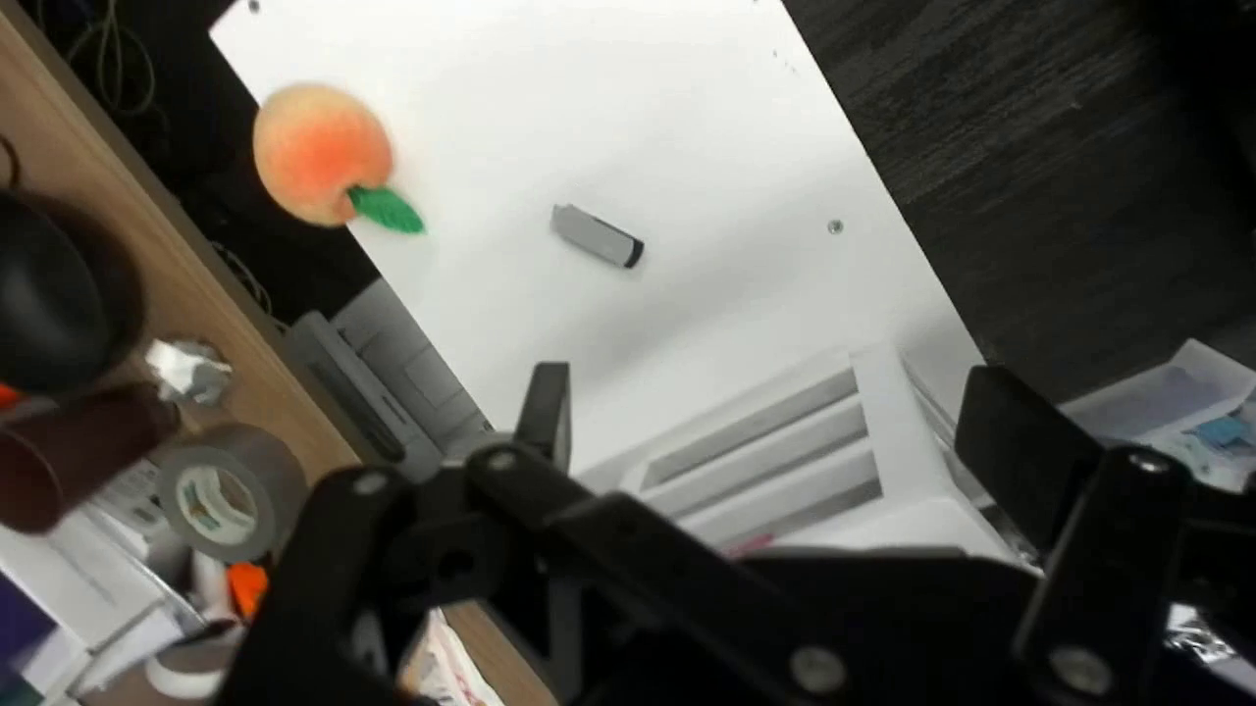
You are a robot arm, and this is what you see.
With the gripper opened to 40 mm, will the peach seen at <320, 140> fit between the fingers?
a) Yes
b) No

b

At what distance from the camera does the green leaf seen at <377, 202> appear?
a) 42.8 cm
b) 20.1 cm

a

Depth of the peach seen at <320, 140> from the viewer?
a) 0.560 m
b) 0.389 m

b

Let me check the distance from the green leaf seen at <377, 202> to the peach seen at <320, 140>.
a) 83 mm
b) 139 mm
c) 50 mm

c

